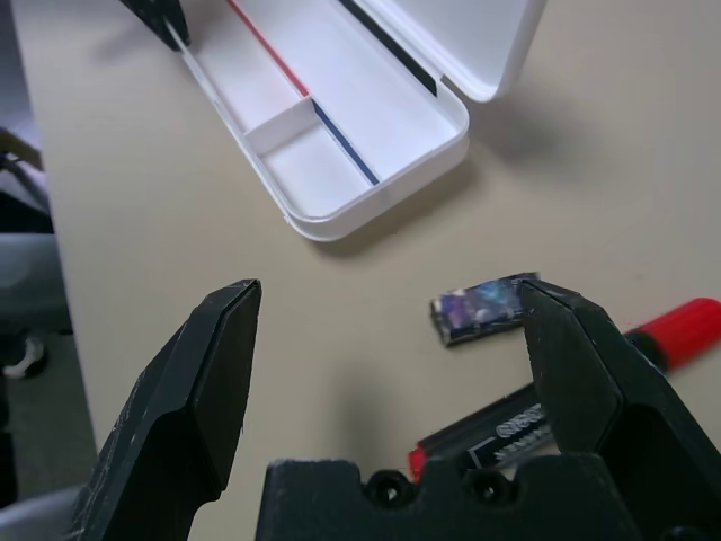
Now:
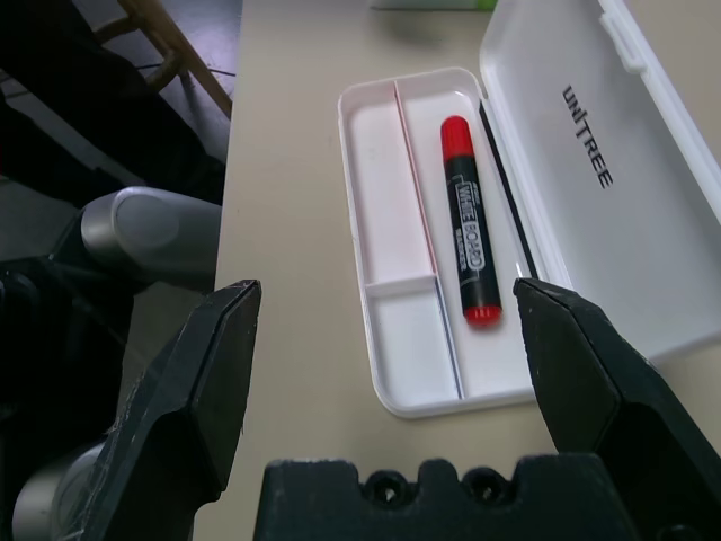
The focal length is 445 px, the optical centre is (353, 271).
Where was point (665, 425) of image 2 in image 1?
on the gripper
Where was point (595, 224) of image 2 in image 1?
out of view
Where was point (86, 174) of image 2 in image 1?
out of view
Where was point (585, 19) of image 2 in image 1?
out of view
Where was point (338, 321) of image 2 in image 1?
[224, 189]
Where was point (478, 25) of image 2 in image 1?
out of view
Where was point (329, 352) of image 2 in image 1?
[225, 218]
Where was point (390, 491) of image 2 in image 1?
on the gripper
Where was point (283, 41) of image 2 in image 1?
out of view
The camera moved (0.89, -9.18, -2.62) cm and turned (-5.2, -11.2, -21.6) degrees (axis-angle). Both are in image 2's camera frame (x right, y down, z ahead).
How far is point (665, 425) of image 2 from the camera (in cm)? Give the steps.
Same point in image 1: it moves with the camera, so can't triangulate
Estimated depth ≈ 7.1 cm
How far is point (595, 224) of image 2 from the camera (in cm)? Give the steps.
Same point in image 1: out of view, so can't triangulate
Estimated depth ≈ 18.3 cm
